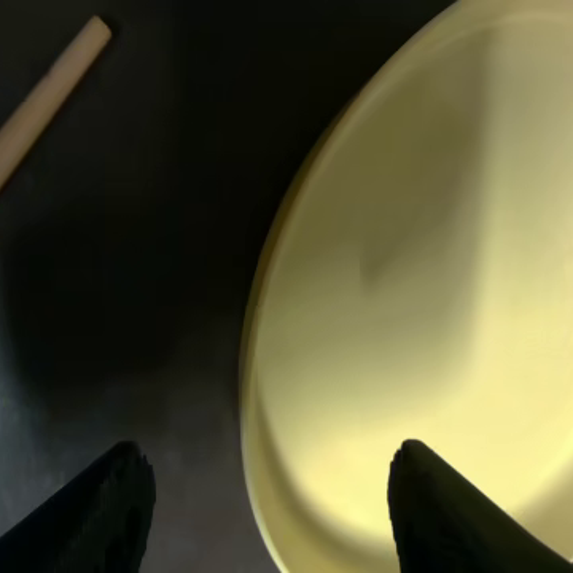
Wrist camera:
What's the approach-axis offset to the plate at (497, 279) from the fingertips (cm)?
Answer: approximately 6.8 cm
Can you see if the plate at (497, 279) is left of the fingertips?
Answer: no
